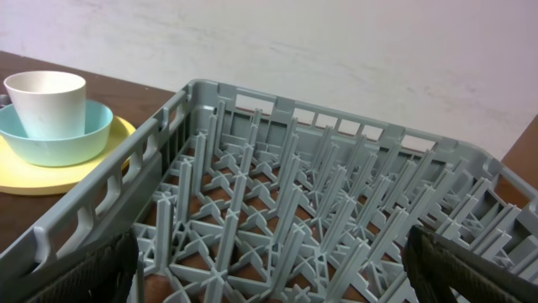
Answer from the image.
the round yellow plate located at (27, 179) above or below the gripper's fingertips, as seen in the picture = Above.
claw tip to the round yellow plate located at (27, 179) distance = 33.3 cm.
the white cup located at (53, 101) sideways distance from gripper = Left by 23.9 cm.
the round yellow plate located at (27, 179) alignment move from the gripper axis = Left by 26.5 cm and down by 8.2 cm.
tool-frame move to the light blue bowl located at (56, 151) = Left by 23.7 cm, down by 5.7 cm and forward by 20.2 cm.
